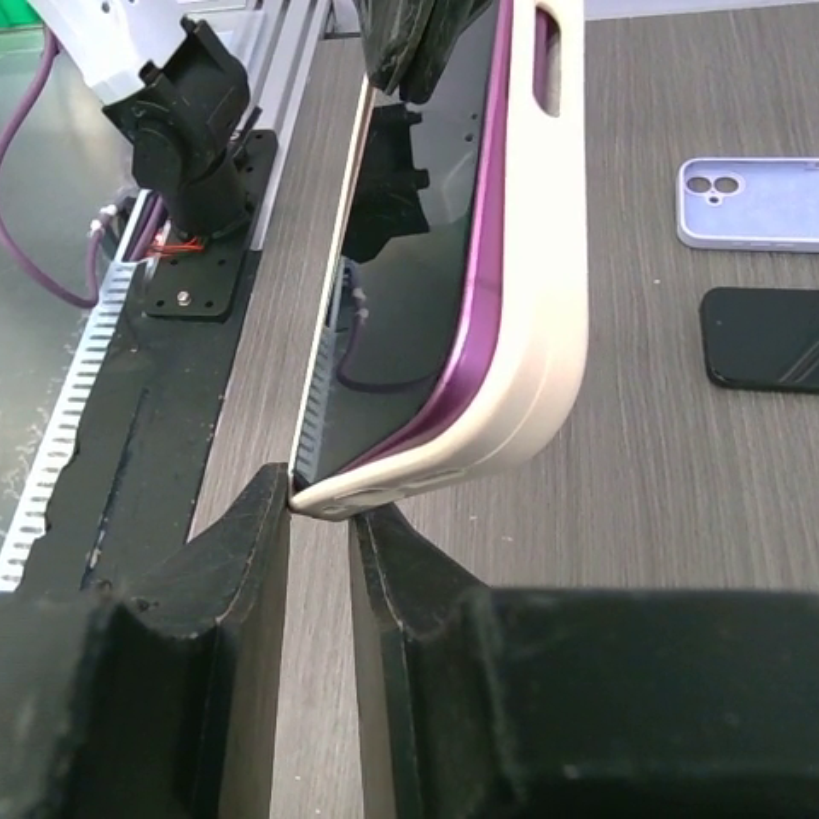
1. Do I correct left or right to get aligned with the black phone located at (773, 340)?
right
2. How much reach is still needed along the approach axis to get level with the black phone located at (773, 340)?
21 centimetres
